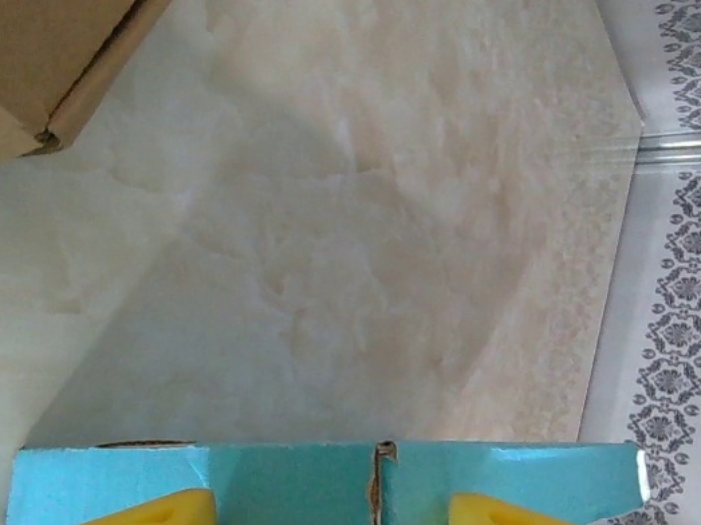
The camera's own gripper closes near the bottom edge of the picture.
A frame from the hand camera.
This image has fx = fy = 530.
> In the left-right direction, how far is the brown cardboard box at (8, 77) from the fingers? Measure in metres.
left by 0.060 m
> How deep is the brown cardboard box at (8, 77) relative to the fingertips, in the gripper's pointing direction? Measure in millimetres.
about 37 mm
